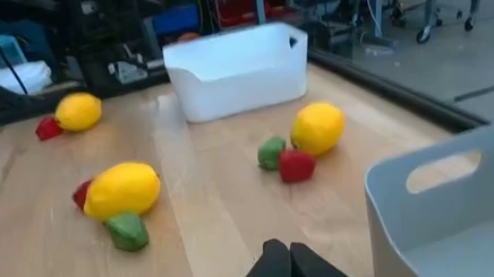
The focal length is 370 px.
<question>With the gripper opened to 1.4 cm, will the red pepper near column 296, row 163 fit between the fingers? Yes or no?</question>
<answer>no</answer>
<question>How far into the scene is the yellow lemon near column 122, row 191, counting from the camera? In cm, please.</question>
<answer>32.5 cm</answer>
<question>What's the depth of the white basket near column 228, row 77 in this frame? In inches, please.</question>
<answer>18.8 in</answer>
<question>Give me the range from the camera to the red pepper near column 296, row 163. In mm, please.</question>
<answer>346 mm</answer>
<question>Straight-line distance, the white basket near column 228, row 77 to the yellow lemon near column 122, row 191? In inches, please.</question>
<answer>9.0 in</answer>
